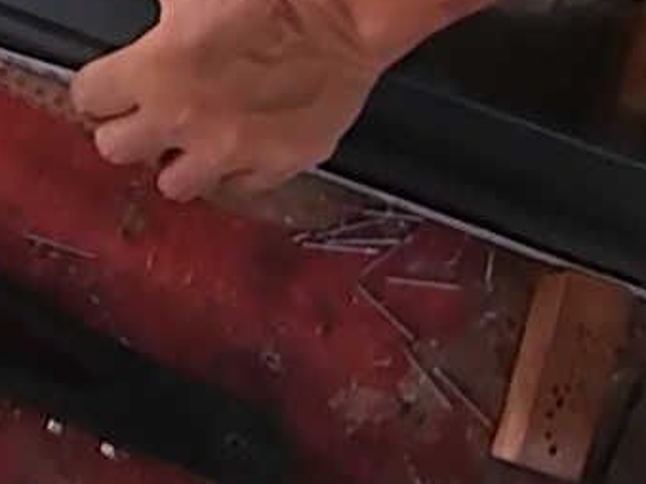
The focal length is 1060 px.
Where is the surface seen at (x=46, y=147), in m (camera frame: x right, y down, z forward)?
(-0.131, -0.045, 0.488)

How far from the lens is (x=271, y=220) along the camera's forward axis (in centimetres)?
50.0

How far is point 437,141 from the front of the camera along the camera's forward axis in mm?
504

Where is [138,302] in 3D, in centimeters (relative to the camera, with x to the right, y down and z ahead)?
(-8.5, 2.8, 48.3)

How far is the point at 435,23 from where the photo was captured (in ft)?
1.339

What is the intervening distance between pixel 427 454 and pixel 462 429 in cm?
1.9

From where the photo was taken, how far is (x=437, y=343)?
506 mm

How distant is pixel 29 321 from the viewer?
460 mm

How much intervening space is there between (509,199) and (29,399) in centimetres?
23.0

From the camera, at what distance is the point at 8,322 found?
0.457 m

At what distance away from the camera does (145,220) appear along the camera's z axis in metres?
0.488

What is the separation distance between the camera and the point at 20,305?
0.462 m

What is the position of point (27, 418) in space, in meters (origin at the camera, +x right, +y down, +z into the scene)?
(-0.133, 0.080, 0.469)

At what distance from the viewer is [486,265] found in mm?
514

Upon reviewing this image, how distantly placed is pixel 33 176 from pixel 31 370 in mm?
94
